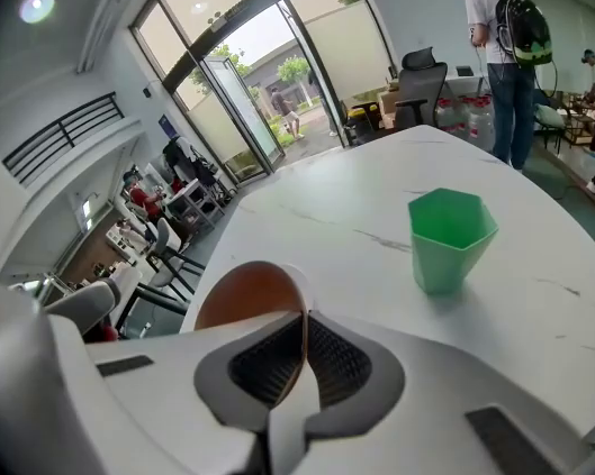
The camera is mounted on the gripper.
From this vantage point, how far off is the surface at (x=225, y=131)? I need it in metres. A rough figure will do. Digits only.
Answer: 2.8
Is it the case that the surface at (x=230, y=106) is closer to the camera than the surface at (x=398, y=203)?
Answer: no
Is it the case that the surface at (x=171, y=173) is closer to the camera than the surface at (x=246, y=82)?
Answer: no
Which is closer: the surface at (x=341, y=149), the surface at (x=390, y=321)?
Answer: surface at (x=390, y=321)
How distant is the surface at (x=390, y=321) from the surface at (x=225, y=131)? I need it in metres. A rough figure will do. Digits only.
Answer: 3.6
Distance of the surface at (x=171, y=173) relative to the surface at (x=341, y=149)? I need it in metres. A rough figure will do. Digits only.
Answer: 3.3
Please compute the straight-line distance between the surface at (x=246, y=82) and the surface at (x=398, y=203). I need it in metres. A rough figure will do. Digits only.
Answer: 3.7
